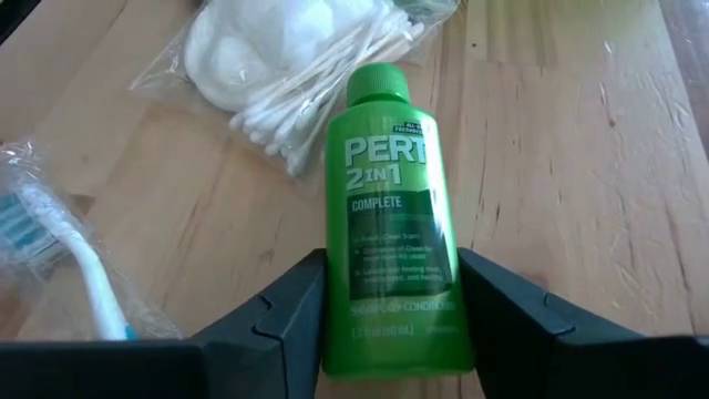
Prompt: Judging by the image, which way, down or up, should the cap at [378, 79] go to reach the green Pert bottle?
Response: Down.

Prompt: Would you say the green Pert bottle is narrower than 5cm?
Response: Yep.

